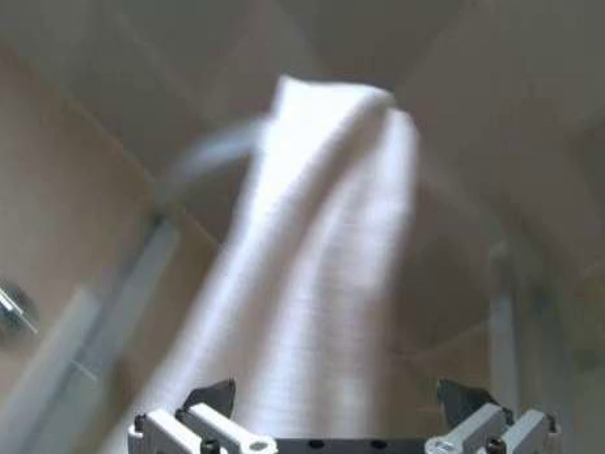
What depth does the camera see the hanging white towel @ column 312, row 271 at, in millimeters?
I'd estimate 366 millimeters.
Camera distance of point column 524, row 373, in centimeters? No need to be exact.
52 centimeters, roughly.
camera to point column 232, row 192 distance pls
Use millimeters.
Close to 1168 millimeters.
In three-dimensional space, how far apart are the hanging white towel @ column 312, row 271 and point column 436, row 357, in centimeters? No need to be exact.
Straight line: 101 centimeters.
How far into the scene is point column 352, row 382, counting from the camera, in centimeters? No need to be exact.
Maybe 33 centimeters.
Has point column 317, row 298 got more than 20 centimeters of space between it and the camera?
yep
